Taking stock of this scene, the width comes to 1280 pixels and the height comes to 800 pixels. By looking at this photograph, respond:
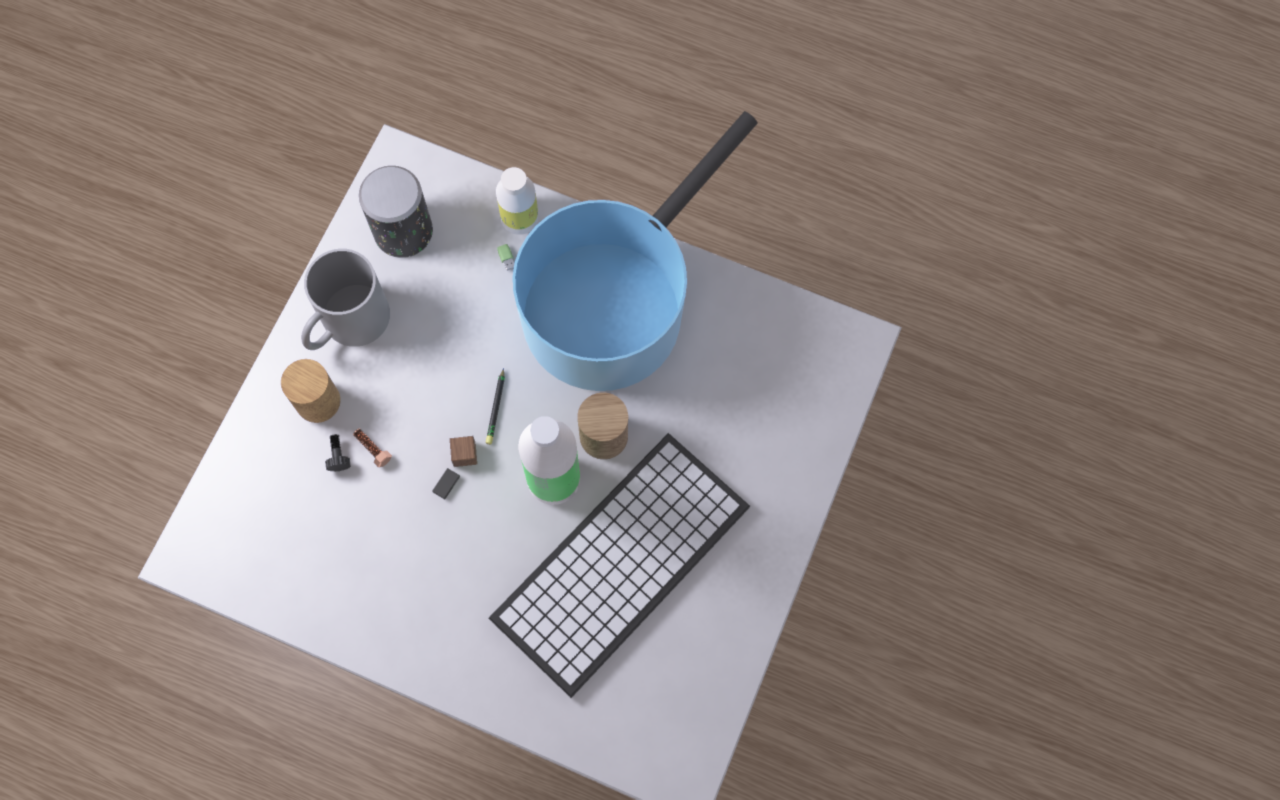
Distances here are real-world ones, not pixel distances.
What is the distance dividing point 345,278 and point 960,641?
1.271m

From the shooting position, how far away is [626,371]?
1646 millimetres

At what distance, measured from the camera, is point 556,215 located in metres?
1.654

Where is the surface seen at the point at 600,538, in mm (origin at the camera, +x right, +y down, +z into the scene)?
(-45, 159, 1631)

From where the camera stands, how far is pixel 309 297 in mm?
1625

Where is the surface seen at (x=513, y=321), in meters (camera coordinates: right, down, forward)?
(-0.154, -0.096, 1.731)

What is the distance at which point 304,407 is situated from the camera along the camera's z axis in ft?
5.353

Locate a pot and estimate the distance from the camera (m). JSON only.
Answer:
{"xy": [609, 283], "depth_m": 1.744}

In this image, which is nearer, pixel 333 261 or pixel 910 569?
pixel 333 261

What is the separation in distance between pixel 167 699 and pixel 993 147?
70.75 inches

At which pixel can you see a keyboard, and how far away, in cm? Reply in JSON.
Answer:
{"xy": [619, 564], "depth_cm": 162.2}

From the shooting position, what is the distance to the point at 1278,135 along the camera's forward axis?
8.936 feet

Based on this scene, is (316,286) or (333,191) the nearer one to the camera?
(316,286)

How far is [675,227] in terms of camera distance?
265.1cm

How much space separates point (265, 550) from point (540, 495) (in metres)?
0.325

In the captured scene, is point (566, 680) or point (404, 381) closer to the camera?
point (566, 680)

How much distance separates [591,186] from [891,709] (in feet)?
3.596

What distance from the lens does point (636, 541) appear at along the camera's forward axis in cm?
163.4

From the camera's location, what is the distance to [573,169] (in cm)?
268.7
